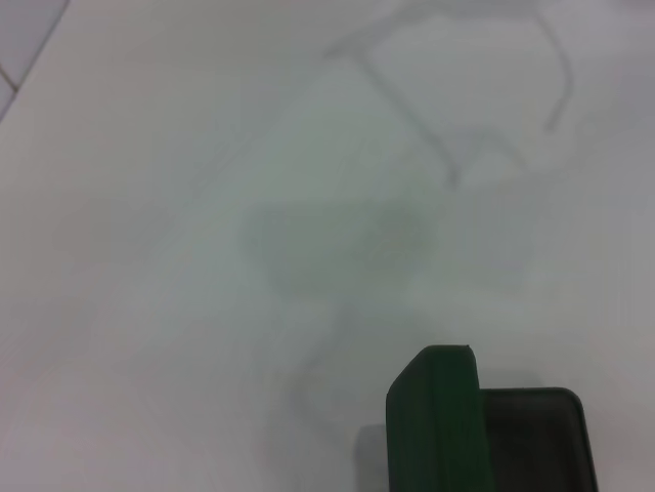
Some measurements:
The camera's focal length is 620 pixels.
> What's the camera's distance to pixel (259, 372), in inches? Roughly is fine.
13
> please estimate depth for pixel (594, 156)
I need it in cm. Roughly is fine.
36
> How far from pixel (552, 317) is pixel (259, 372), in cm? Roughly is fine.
15
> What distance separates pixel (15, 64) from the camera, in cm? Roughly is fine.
45
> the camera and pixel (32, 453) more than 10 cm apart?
yes
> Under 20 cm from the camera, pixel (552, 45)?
no
